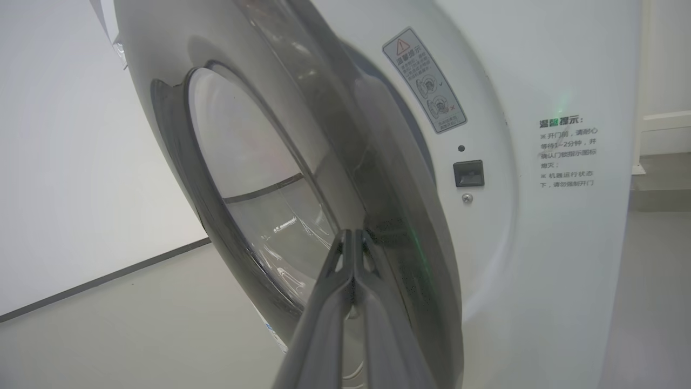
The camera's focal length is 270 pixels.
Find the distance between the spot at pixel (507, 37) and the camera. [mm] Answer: 153mm.
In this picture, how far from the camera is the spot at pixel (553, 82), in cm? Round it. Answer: 14cm.
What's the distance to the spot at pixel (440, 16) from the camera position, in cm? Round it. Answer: 18cm.
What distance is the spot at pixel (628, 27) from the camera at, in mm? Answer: 116mm.
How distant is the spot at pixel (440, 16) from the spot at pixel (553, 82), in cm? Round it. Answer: 9cm.
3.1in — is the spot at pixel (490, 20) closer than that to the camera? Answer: Nope.
